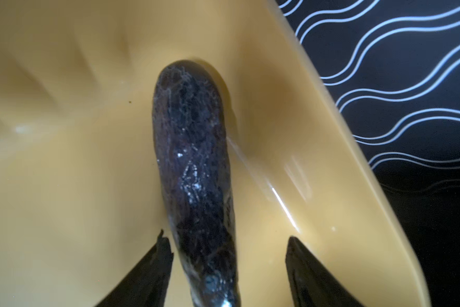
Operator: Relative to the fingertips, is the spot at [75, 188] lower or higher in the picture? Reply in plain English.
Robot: In the picture, the spot at [75, 188] appears higher than the fingertips.
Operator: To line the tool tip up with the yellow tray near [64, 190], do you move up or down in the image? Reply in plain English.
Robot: Pointing the TCP at the yellow tray near [64, 190] means moving it in the image up.
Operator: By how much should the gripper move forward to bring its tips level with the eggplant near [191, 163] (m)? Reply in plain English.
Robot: Ignoring sideways offset, the eggplant near [191, 163] is ahead of the fingertips along the gripper's pointing direction by 0.011 metres.
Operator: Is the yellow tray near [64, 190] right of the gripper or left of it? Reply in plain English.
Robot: In this image, the yellow tray near [64, 190] sits on the gripper's left.
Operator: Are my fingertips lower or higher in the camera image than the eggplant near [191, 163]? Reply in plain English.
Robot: In the camera image, the fingertips appear lower than the eggplant near [191, 163].
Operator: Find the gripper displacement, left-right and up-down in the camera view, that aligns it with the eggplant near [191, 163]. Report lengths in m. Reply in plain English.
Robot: To aim the arm at the eggplant near [191, 163], jog it 0.018 metres to the left and 0.043 metres up.
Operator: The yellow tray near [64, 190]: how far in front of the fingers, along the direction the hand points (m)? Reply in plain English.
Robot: Moving straight along its axis, the tool tip reaches the level of the yellow tray near [64, 190] after 0.011 metres.
